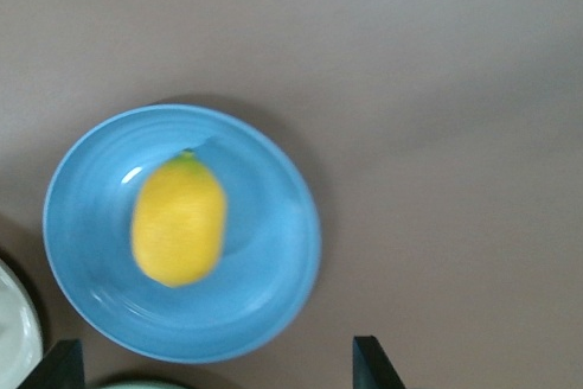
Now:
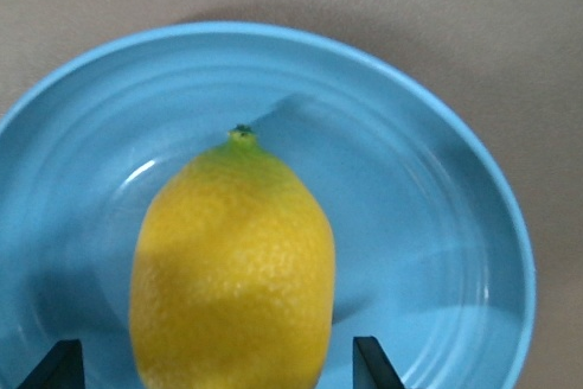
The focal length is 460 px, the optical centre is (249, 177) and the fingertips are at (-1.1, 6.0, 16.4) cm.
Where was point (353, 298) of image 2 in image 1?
[240, 240]
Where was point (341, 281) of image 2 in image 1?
[235, 229]
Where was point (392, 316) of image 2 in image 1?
[258, 250]
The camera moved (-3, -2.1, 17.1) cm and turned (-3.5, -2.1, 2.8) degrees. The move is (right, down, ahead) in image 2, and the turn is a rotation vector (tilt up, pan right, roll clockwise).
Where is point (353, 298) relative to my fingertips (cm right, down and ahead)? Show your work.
In image 1: (240, 240)
Lens distortion: small
With the camera's turn undone = (240, 240) rotated by (3.5, 2.1, -2.8) degrees = (259, 212)
Parallax in x = 259 - 353 = -94 px
Pixels from centre = 259 - 249 = 10 px
Depth = (focal length * move right - pixels from centre * move ahead) / parallax = (460 * (-3) - 10 * 17.1) / (-94) = (-1380 - 171) / (-94) = -1551 / (-94) = 16.5 cm
Right of the camera = (x - centre x) * depth / focal length = (353 - 249) * 16.5 / 460 = 3.7 cm
Down from the camera = (y - centre y) * depth / focal length = (298 - 177) * 16.5 / 460 = 4.3 cm
Offset = (right, down, depth) - fingertips = (3.7, 4.3, 16.5) - (-1.1, 6.0, 16.4) = (4.8, -1.7, 0.1) cm
If I closed now, would that point be between the fingertips? maybe
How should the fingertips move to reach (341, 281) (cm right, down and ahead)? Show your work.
In image 1: (235, 229)
Lens distortion: small
With the camera's turn undone = (235, 229) rotated by (3.5, 2.1, -2.8) degrees = (254, 201)
Parallax in x = 254 - 341 = -87 px
Pixels from centre = 254 - 249 = 5 px
Depth = (focal length * move right - pixels from centre * move ahead) / parallax = (460 * (-3) - 5 * 17.1) / (-87) = (-1380 - 85.5) / (-87) = -1465.5 / (-87) = 16.8 cm
Right of the camera = (x - centre x) * depth / focal length = (341 - 249) * 16.8 / 460 = 3.4 cm
Down from the camera = (y - centre y) * depth / focal length = (281 - 177) * 16.8 / 460 = 3.8 cm
Offset = (right, down, depth) - fingertips = (3.4, 3.8, 16.8) - (-1.1, 6.0, 16.4) = (4.5, -2.2, 0.4) cm
If I closed now, would that point be between the fingertips? no
